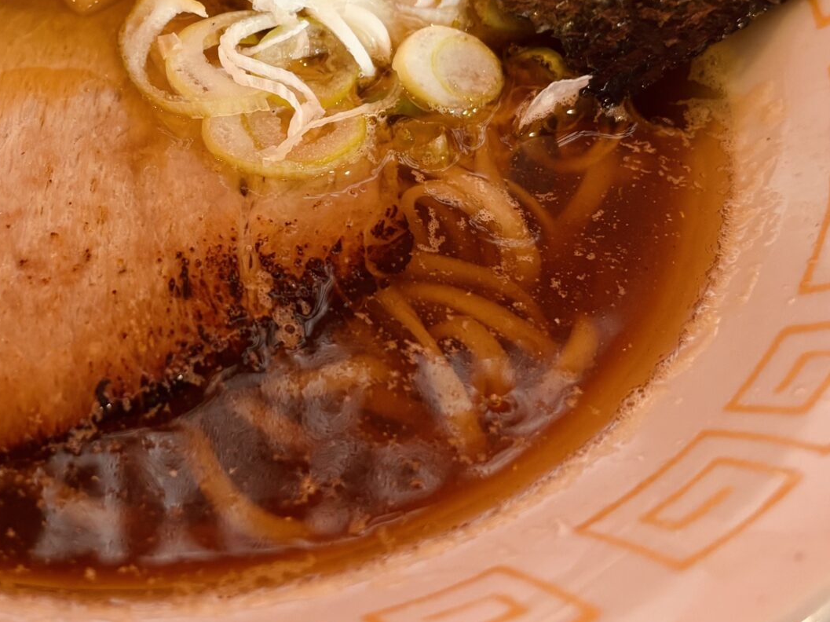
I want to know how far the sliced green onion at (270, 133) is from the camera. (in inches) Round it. 9 in
